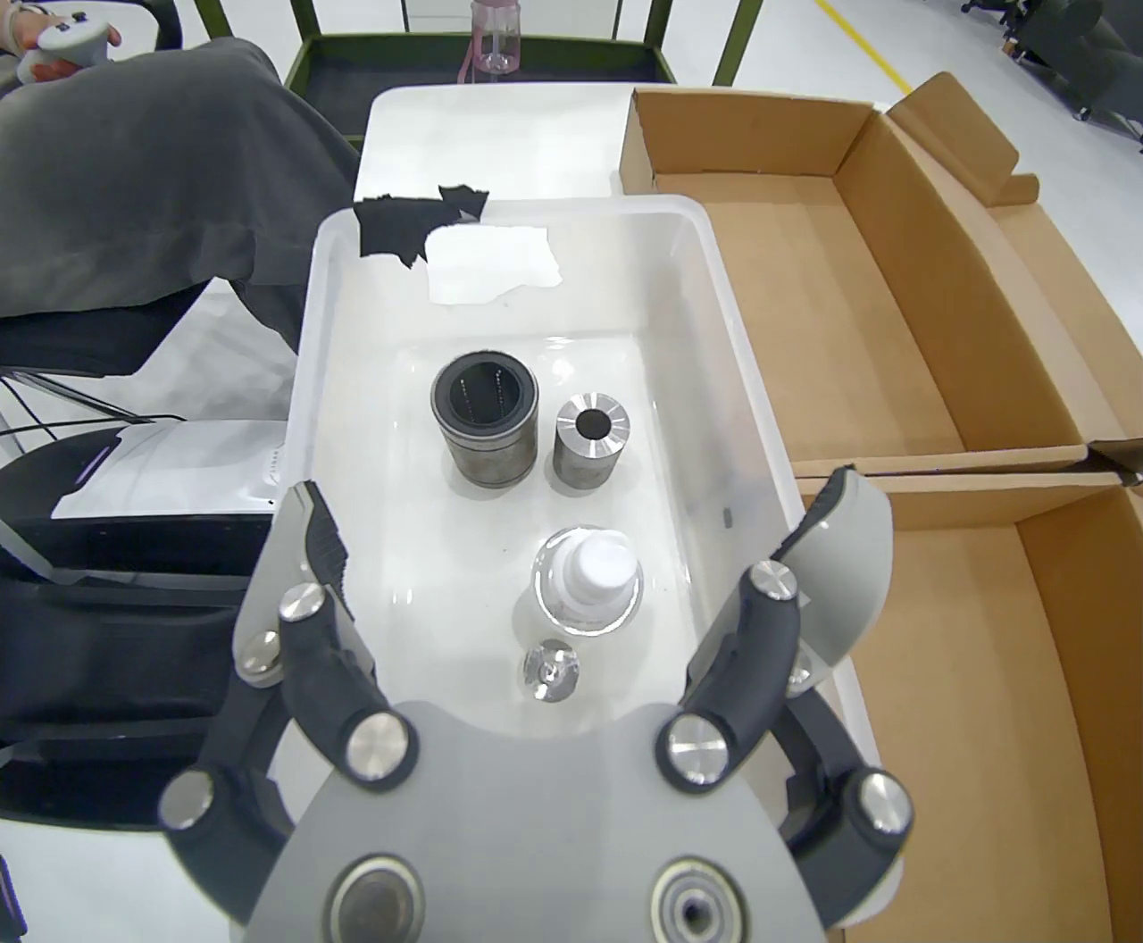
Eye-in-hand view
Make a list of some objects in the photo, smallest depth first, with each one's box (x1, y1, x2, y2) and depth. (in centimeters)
1. small silver metal part: [651, 859, 746, 943], 4.5 cm
2. small silver metal part: [346, 712, 409, 782], 5.6 cm
3. small silver metal part: [667, 713, 729, 786], 5.6 cm
4. small silver metal part: [159, 769, 214, 831], 6.0 cm
5. small silver metal part: [859, 772, 914, 835], 6.2 cm
6. small silver metal part: [238, 629, 280, 679], 7.9 cm
7. small silver metal part: [749, 560, 797, 601], 8.3 cm
8. small silver metal part: [522, 639, 580, 703], 18.1 cm
9. black tape: [354, 186, 488, 269], 21.8 cm
10. silver metal cylinder: [553, 392, 630, 489], 23.2 cm
11. silver metal cylinder: [430, 351, 538, 488], 24.1 cm
12. white plastic bin: [283, 196, 803, 737], 28.0 cm
13. pink water bottle: [471, 0, 521, 77], 61.6 cm
14. green metal cart: [196, 0, 763, 146], 73.7 cm

